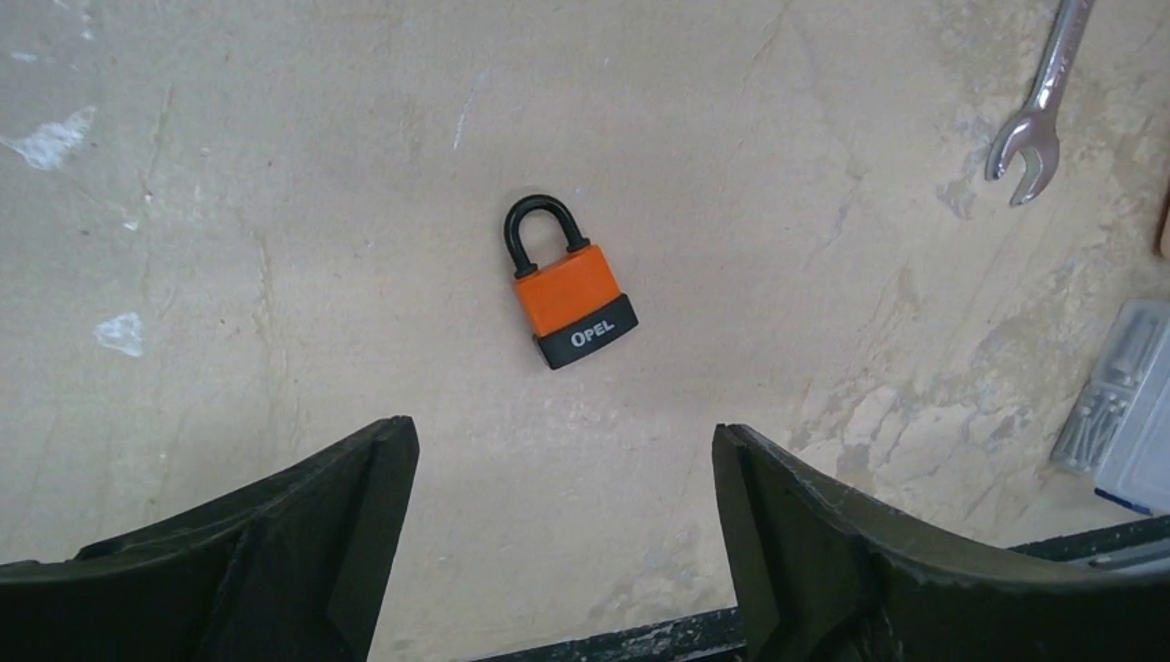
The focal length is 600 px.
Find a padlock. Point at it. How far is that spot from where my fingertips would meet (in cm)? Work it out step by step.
Where the fingertips would meet: pixel (562, 433), depth ~ 14.8 cm
Padlock: pixel (578, 309), depth ~ 25.9 cm
Ahead = object depth - fingertip depth = 25.9 - 14.8 = 11.1 cm
Right of the fingertips ~ 0.1 cm
Down from the fingertips ~ -3.6 cm
Straight-line distance = sqrt(ahead**2 + right**2 + down**2) = sqrt(11.1**2 + 0.1**2 + (-3.6)**2) = 11.7 cm
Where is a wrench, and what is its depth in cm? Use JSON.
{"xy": [1025, 137], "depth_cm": 33.9}
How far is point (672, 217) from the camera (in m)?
0.29
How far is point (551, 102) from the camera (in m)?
0.26
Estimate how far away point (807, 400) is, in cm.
33.9
